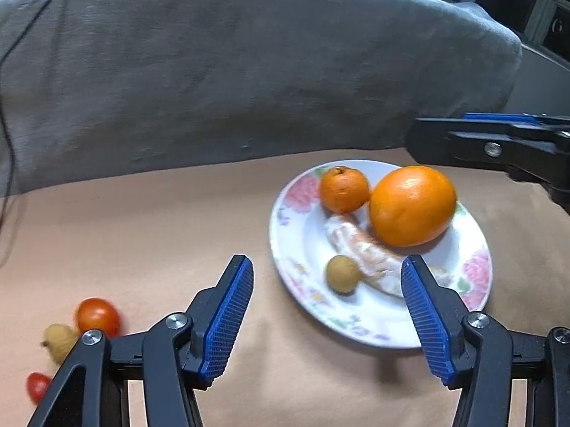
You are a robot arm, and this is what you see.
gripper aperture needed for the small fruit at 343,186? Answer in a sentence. The physical width of the small fruit at 343,186 comes out to 3.9 cm.
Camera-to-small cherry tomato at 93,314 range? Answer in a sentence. The small cherry tomato at 93,314 lies at roughly 12.9 cm from the camera.
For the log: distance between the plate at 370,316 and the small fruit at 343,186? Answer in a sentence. Between the plate at 370,316 and the small fruit at 343,186, the distance is 9.9 cm.
